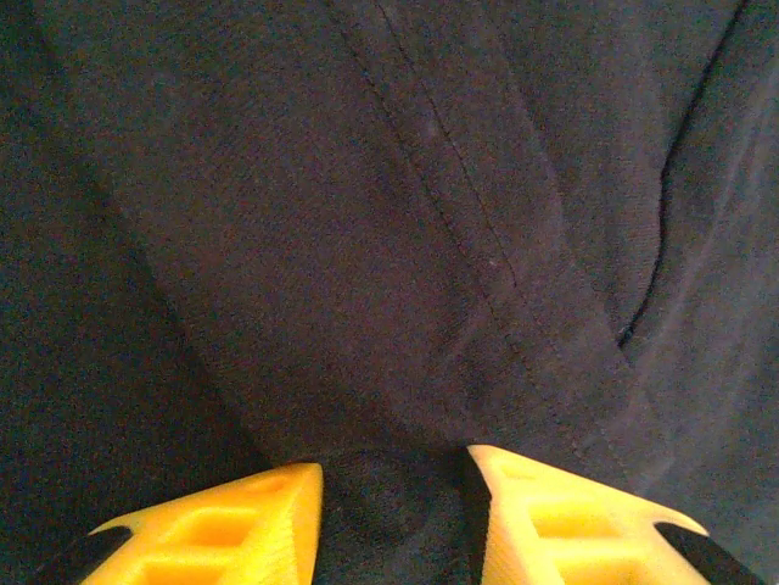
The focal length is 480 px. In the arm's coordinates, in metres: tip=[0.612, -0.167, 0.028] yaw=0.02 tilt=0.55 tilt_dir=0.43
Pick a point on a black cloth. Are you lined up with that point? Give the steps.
Black cloth: at (366, 238)
Going straight down, the gripper lands at: (389, 471)
Error right in the image ≈ -0.002 m
Error up in the image ≈ 0.045 m
Image right, in the arm's axes = (cos(yaw), sin(yaw)) = (cos(0.02), sin(0.02)) = (1.000, 0.020)
Image up, in the arm's axes = (-sin(yaw), cos(yaw)) = (-0.020, 1.000)
Move = error right · image right + error up · image up = -0.002 · (1.000, 0.020) + 0.045 · (-0.020, 1.000) = (-0.003, 0.045) m
Goal = tip + move = (0.612, -0.167) + (-0.003, 0.045) = (0.609, -0.122) m
Length of the move = √((-0.003)² + 0.045²) = 0.045 m
Lined up (within 0.02 m)? 0.045 ≥ 0.02, so no
